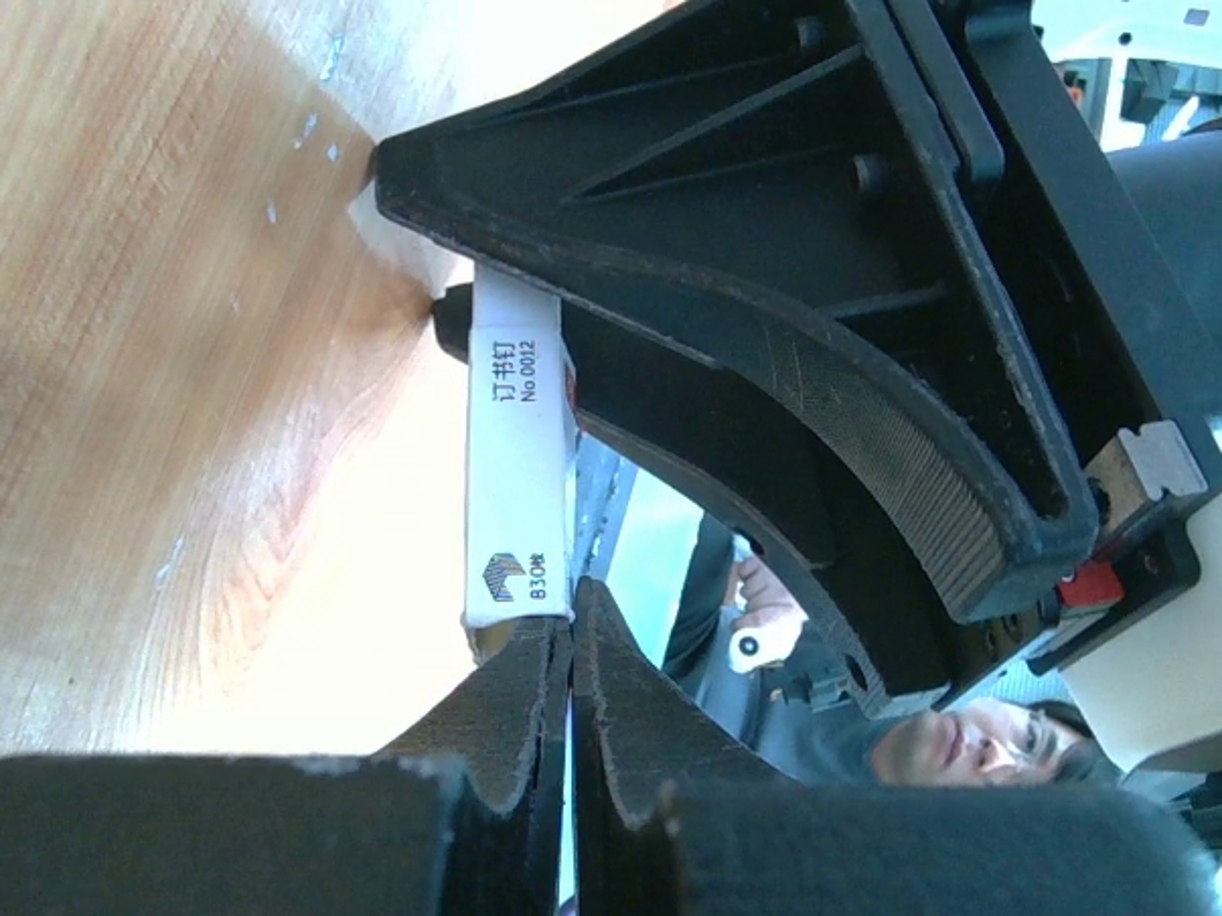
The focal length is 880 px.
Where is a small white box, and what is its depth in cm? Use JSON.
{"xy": [517, 359], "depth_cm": 14.4}
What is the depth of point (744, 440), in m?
0.166
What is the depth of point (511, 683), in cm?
9.7
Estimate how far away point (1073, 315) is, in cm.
11.2
